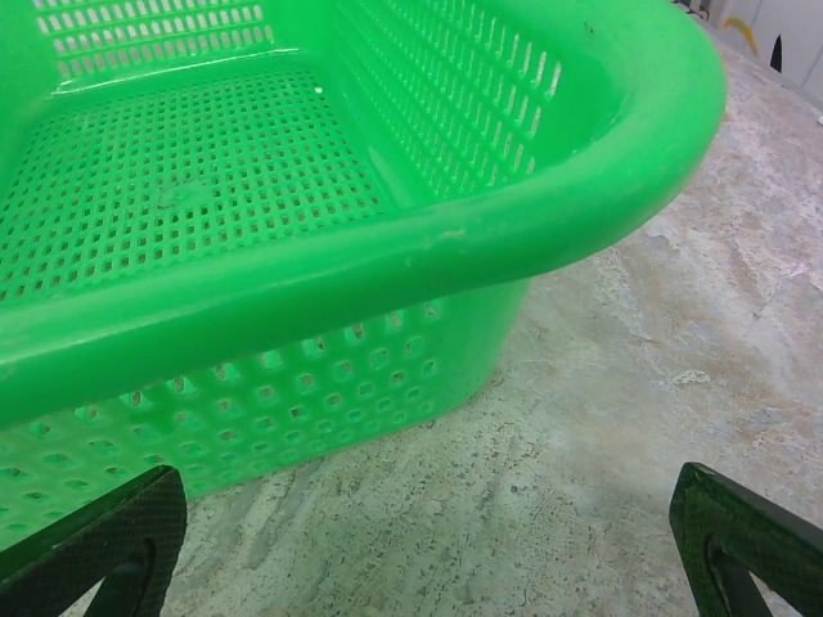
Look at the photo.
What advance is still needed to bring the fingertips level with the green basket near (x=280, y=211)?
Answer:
About 147 millimetres, forward only.
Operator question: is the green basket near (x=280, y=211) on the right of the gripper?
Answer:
nope
